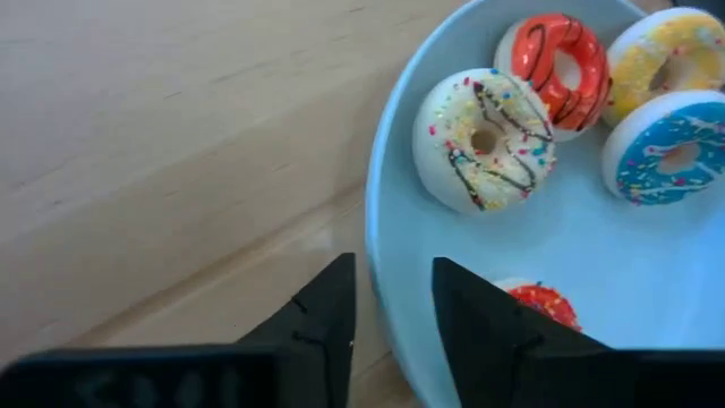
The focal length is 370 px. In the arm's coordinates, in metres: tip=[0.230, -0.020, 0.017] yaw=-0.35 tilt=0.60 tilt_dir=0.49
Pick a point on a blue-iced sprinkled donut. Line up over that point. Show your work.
Blue-iced sprinkled donut: pixel (663, 156)
Where the gripper would land: (393, 270)
Offset right in the picture: about 0.106 m
Offset up in the picture: about 0.041 m
Picture right, in the arm's axes = (cos(yaw), sin(yaw)) = (cos(-0.35), sin(-0.35)) = (0.939, -0.343)
Picture up, in the arm's axes = (-sin(yaw), cos(yaw)) = (0.343, 0.939)
Move = offset right * picture right + offset up * picture up = 0.106 * (0.939, -0.343) + 0.041 * (0.343, 0.939) = (0.114, 0.002) m
Goal = tip + move = (0.230, -0.020) + (0.114, 0.002) = (0.344, -0.018) m
Distance to move = sqrt(0.114^2 + 0.002^2) = 0.114 m
Lined up to begin with (within 0.02 m)? 0.114 >= 0.02, so no
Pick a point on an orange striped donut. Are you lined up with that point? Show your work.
Orange striped donut: pixel (547, 33)
Where the gripper would land: (393, 270)
Offset right in the picture: about 0.053 m
Offset up in the picture: about 0.081 m
Picture right, in the arm's axes = (cos(yaw), sin(yaw)) = (cos(-0.35), sin(-0.35)) = (0.939, -0.343)
Picture up, in the arm's axes = (-sin(yaw), cos(yaw)) = (0.343, 0.939)
Move = offset right * picture right + offset up * picture up = 0.053 * (0.939, -0.343) + 0.081 * (0.343, 0.939) = (0.078, 0.058) m
Goal = tip + move = (0.230, -0.020) + (0.078, 0.058) = (0.308, 0.038) m
Distance to move = sqrt(0.078^2 + 0.058^2) = 0.097 m
Lined up (within 0.02 m)? 0.097 >= 0.02, so no
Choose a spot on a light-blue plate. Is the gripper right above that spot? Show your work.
Light-blue plate: pixel (630, 258)
Where the gripper would land: (393, 270)
Offset right in the picture: about 0.118 m
Offset up in the picture: about 0.000 m
Picture right, in the arm's axes = (cos(yaw), sin(yaw)) = (cos(-0.35), sin(-0.35)) = (0.939, -0.343)
Picture up, in the arm's axes = (-sin(yaw), cos(yaw)) = (0.343, 0.939)
Move = offset right * picture right + offset up * picture up = 0.118 * (0.939, -0.343) + 0.000 * (0.343, 0.939) = (0.111, -0.040) m
Goal = tip + move = (0.230, -0.020) + (0.111, -0.040) = (0.341, -0.060) m
Distance to move = sqrt(0.111^2 + (-0.040)^2) = 0.118 m
Lined up (within 0.02 m)? 0.118 >= 0.02, so no
